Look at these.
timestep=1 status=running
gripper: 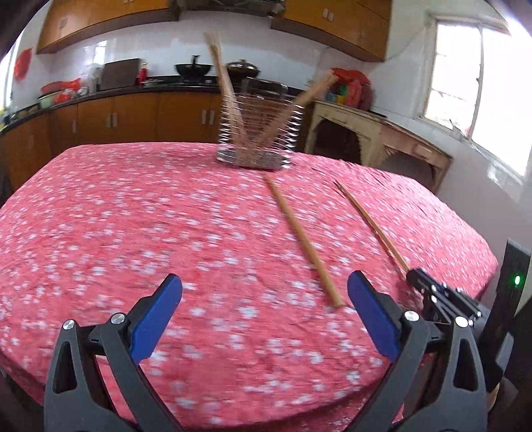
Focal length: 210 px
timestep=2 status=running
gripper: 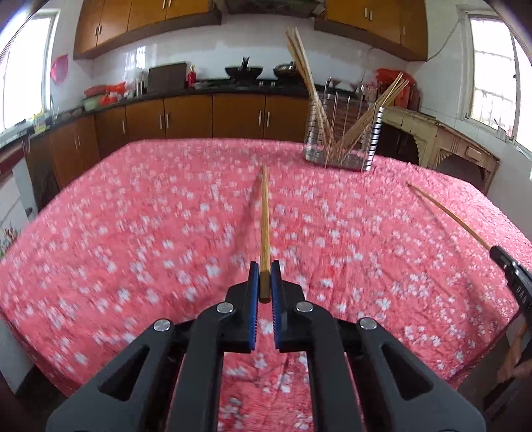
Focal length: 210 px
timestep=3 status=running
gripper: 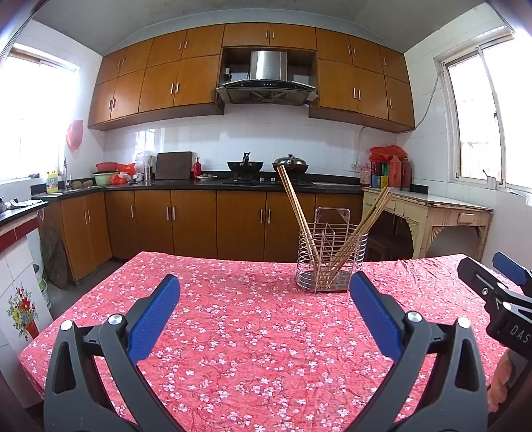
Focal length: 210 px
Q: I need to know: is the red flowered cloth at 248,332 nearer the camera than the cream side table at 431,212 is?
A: Yes
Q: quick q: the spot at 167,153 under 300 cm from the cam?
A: Yes
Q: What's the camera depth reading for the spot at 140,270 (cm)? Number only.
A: 42.2
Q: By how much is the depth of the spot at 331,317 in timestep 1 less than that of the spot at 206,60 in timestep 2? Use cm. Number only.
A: 130.6
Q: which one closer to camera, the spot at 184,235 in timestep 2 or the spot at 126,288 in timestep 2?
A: spot at 126,288 in timestep 2
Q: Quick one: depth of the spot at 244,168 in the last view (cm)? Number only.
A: 163.2
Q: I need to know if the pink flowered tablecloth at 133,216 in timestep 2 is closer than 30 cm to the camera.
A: Yes
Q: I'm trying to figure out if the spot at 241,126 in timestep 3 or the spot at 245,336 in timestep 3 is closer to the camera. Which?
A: spot at 245,336 in timestep 3
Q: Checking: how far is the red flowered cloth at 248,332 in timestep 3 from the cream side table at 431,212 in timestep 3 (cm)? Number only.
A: 94.6
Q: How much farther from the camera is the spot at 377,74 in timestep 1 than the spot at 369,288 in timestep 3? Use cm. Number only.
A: 143.4
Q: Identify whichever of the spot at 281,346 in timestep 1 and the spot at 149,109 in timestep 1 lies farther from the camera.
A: spot at 149,109 in timestep 1
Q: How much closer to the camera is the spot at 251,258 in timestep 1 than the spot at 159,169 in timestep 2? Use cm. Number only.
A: 11.4
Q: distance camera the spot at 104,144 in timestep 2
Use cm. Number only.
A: 132.0
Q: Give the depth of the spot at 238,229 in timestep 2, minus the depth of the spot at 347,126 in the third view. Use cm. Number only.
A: -174.0
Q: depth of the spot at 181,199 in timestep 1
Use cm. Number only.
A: 24.8
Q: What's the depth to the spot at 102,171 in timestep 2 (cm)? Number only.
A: 28.9
